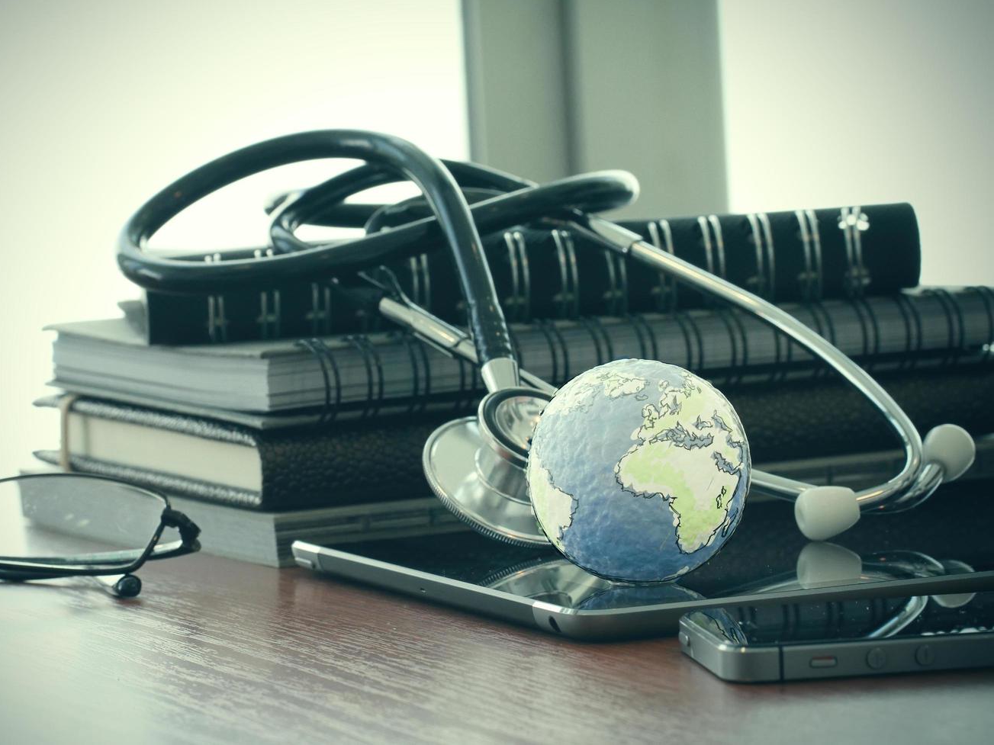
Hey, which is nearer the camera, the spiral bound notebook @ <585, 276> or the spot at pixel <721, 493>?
the spot at pixel <721, 493>
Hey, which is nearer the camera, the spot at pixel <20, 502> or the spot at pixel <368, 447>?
the spot at pixel <368, 447>
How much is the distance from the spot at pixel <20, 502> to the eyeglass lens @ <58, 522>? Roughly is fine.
41 millimetres
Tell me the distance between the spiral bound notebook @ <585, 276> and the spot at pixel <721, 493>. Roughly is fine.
170 millimetres
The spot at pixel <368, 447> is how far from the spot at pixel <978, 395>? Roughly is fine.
203 millimetres
